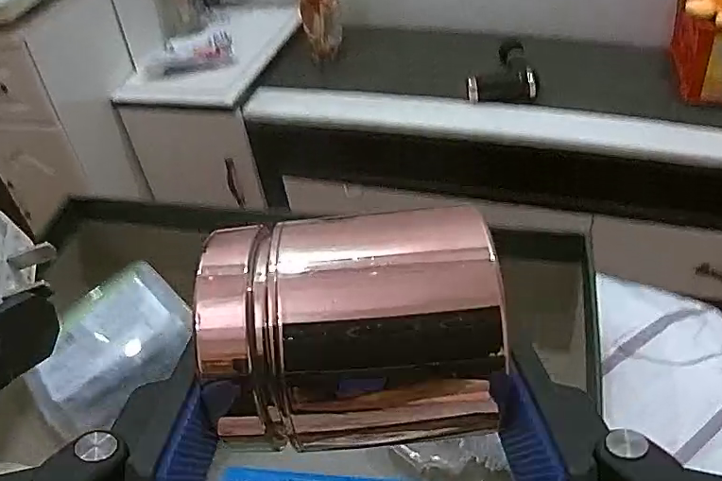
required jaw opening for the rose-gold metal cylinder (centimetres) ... 5.3
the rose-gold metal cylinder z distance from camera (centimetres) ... 9.6
